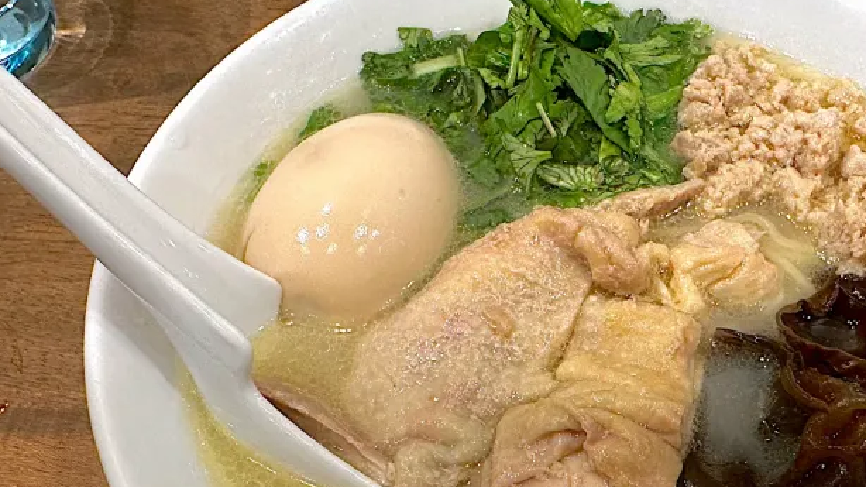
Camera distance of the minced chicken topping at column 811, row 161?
The minced chicken topping at column 811, row 161 appears at a camera distance of 233 millimetres.
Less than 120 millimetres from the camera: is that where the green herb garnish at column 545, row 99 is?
No.
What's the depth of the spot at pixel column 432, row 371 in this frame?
The distance from the camera to the spot at pixel column 432, row 371 comes out to 204 millimetres.
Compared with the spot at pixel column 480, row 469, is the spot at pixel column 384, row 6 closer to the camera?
No.
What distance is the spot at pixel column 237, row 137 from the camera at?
The camera sees the spot at pixel column 237, row 137 at a depth of 226 millimetres.
